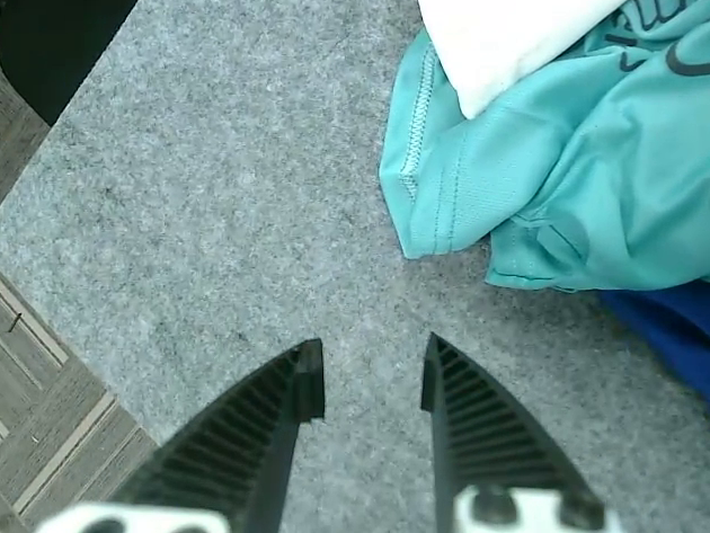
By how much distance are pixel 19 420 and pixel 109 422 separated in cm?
25.0

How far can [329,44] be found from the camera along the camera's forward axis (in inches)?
9.72

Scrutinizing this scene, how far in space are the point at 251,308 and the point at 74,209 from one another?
0.12 metres

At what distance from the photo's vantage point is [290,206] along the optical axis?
252 millimetres

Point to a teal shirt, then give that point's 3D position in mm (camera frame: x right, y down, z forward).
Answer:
(579,167), at (82, -36, 187)

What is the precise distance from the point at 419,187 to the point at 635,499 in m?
0.16

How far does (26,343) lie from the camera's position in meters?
1.19

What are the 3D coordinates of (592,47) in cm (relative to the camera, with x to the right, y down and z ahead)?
(8.6, -7.9, 18.5)

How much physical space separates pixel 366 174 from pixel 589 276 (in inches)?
4.31

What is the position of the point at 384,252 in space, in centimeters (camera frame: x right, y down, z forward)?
(1.4, -0.6, 24.1)

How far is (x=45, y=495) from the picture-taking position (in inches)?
45.85

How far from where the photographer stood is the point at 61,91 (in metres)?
0.69

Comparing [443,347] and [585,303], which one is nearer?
[443,347]

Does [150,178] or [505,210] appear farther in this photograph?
[150,178]

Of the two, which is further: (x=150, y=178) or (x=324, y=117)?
(x=150, y=178)

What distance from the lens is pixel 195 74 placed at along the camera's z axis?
0.865 ft

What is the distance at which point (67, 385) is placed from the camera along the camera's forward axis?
45.43 inches

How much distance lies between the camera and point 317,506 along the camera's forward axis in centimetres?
25.0
